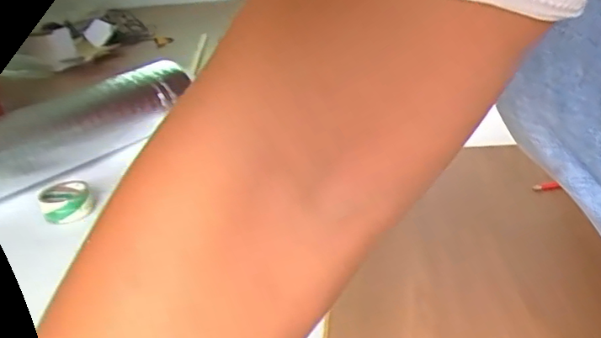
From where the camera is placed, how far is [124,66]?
6.605 ft

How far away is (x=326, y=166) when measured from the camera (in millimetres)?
160

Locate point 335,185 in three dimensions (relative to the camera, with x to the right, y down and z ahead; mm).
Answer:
(11, 5, 163)

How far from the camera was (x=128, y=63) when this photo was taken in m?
2.03

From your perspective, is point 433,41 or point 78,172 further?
point 78,172

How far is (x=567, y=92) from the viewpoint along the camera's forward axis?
0.18 metres

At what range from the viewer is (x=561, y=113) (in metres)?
0.19

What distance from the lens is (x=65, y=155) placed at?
3.477ft

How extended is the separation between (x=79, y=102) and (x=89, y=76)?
879 millimetres

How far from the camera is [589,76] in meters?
0.17

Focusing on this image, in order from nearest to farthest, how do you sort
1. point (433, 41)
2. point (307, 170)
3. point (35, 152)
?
1. point (433, 41)
2. point (307, 170)
3. point (35, 152)

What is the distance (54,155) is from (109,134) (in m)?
0.12

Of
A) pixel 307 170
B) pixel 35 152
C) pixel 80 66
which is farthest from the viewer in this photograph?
pixel 80 66

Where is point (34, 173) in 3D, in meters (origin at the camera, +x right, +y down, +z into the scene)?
(-0.512, 0.009, 1.035)

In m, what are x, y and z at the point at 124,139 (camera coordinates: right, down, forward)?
(-0.375, -0.062, 1.143)

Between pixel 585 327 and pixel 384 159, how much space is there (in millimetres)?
560

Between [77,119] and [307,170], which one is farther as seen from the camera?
[77,119]

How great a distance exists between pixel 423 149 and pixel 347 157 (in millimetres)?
23

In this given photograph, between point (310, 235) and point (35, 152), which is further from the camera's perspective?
point (35, 152)

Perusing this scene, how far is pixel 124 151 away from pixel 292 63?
1053 millimetres

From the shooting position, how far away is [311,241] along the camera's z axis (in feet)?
0.56

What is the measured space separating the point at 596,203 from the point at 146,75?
1.09m

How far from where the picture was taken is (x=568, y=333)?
597 mm
